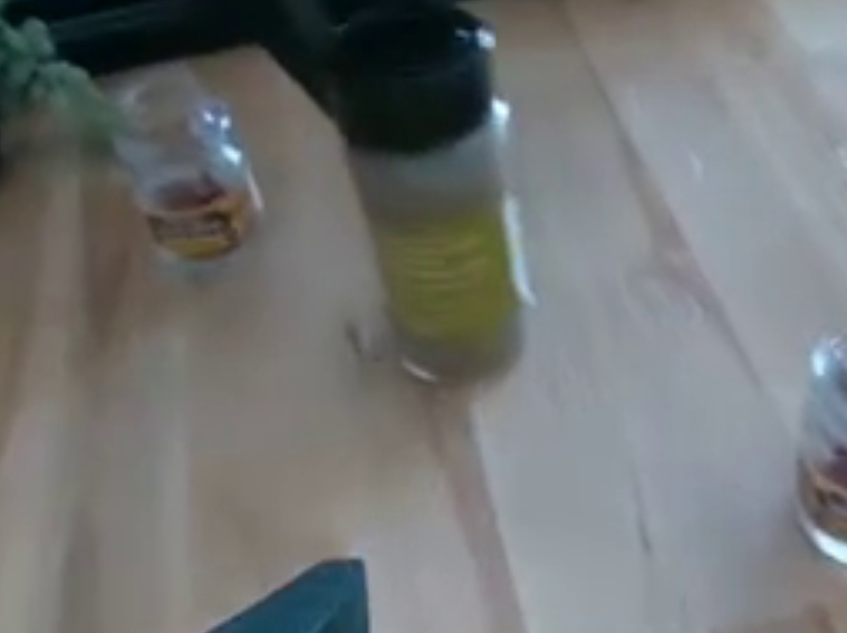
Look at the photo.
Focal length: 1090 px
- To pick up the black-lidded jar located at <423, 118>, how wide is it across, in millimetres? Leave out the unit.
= 39
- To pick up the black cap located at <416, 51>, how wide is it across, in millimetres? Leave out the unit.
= 41
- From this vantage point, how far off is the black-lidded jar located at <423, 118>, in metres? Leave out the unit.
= 0.282
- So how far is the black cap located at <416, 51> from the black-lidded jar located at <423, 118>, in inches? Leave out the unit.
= 0.7
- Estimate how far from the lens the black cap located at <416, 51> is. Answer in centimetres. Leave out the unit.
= 28.4
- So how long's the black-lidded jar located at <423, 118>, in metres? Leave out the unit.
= 0.108
